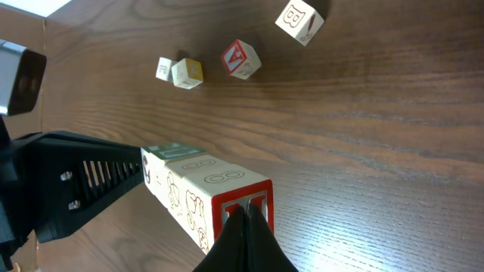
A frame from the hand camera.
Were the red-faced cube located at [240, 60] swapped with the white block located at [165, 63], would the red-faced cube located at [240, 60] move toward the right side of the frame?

no

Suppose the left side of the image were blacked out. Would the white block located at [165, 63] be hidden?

yes

